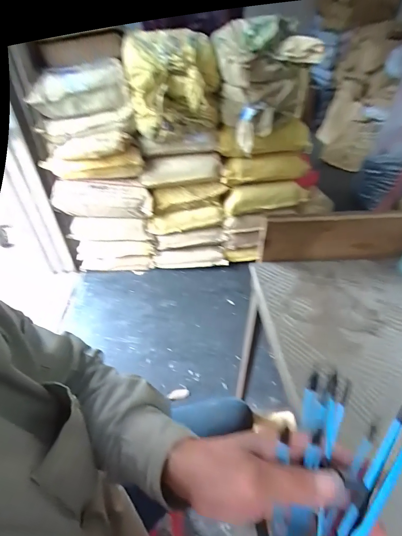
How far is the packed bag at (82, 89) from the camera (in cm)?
112.5
